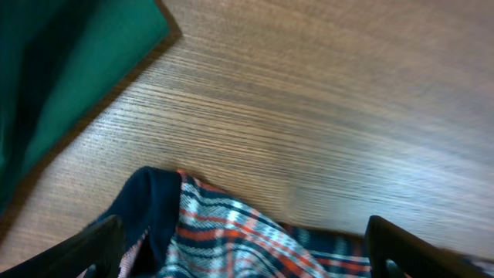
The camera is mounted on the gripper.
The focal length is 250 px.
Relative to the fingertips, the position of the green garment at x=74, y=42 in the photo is higher.
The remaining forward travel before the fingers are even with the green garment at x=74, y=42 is 6.1cm.
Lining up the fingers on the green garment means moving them 8.5cm to the left and 6.1cm up.
